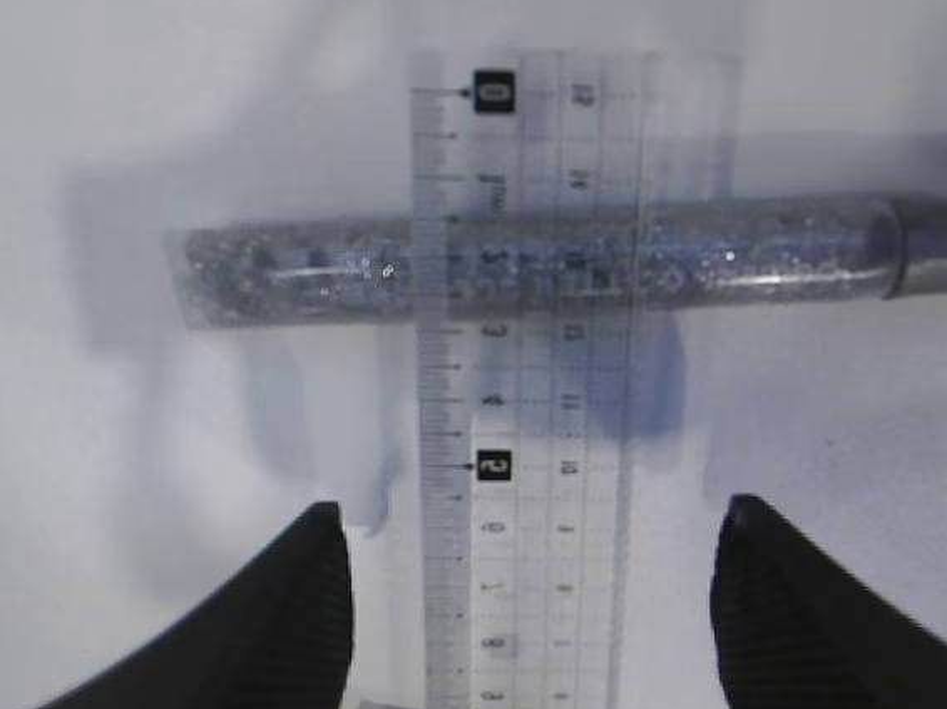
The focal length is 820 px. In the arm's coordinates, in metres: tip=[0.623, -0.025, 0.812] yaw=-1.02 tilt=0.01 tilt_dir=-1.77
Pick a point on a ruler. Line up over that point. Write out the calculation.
Ruler: at (532, 413)
Going straight down, the gripper lands at: (529, 521)
Gap right in the image ≈ 0.000 m
Gap up in the image ≈ 0.017 m
Image right, in the arm's axes = (cos(yaw), sin(yaw)) = (cos(-1.02), sin(-1.02)) = (0.523, -0.852)
Image up, in the arm's axes = (-sin(yaw), cos(yaw)) = (0.852, 0.523)
Move = gap right × image right + gap up × image up = 0.000 × (0.523, -0.852) + 0.017 × (0.852, 0.523) = (0.014, 0.009) m
Goal = tip + move = (0.623, -0.025) + (0.014, 0.009) = (0.637, -0.016) m
Distance to move = √(0.014² + 0.009²) = 0.017 m
Lined up before moving (within 0.02 m)? 0.017 < 0.02, so yes
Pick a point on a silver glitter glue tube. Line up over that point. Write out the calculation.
Silver glitter glue tube: at (568, 261)
Going straight down, the gripper lands at: (529, 521)
Gap right in the image ≈ 0.005 m
Gap up in the image ≈ 0.039 m
Image right, in the arm's axes = (cos(yaw), sin(yaw)) = (cos(-1.02), sin(-1.02)) = (0.523, -0.852)
Image up, in the arm's axes = (-sin(yaw), cos(yaw)) = (0.852, 0.523)
Move = gap right × image right + gap up × image up = 0.005 × (0.523, -0.852) + 0.039 × (0.852, 0.523) = (0.036, 0.016) m
Goal = tip + move = (0.623, -0.025) + (0.036, 0.016) = (0.659, -0.009) m
Distance to move = √(0.036² + 0.016²) = 0.039 m
Lined up before moving (within 0.02 m)? 0.039 ≥ 0.02, so no
